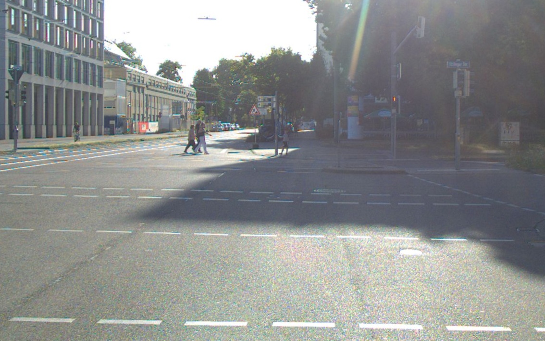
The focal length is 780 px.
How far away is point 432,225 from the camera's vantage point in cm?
1270

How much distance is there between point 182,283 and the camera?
7.91 metres

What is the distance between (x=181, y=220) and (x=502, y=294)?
22.0ft

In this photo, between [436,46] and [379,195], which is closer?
[379,195]

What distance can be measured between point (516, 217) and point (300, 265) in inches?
251

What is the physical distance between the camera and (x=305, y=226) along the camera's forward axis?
40.8ft

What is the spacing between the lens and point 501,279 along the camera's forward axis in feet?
27.0

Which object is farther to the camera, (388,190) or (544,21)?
(544,21)

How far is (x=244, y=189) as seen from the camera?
19070 mm

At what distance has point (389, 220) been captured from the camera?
13.3 metres

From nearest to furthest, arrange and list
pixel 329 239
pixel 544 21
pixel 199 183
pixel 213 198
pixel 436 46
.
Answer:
pixel 329 239
pixel 213 198
pixel 199 183
pixel 436 46
pixel 544 21

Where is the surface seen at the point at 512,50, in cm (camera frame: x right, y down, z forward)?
(1316, -625, 4153)

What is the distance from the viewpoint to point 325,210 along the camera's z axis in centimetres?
1471

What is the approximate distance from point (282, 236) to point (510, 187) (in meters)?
10.1

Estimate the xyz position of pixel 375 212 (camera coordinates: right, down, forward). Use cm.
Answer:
(193, 75, 1448)

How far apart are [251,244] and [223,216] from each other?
10.7 ft

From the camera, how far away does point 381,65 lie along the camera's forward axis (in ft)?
155

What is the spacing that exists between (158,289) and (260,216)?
6290mm

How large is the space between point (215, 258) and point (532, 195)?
34.7 ft

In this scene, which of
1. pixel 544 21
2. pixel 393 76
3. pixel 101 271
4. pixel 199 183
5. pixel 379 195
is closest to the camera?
pixel 101 271

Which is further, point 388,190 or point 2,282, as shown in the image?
point 388,190

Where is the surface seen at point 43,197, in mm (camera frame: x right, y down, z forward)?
(-4714, 517, 16491)

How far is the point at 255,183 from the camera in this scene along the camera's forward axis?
20389 millimetres
